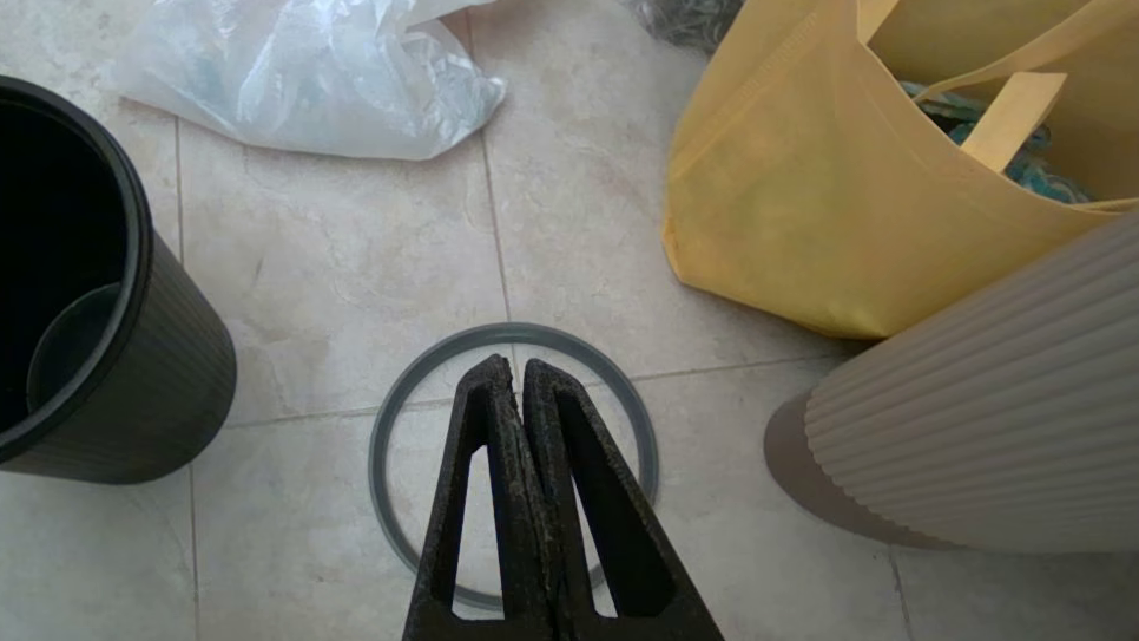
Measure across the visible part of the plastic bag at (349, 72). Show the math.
Actual size ≈ 34.6 cm
Edges: (113, 72), (480, 72)
Size in pixels = 480 - 113 = 367 px
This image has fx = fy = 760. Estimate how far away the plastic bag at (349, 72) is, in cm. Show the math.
Distance = focal length * actual size / size in pixels = 760 * 34.6 / 367 = 71.7 cm
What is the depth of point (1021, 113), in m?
0.402
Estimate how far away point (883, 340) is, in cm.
57.0
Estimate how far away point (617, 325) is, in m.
0.706
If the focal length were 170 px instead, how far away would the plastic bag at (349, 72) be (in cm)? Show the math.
Distance = focal length * actual size / size in pixels = 170 * 34.6 / 367 = 16.0 cm
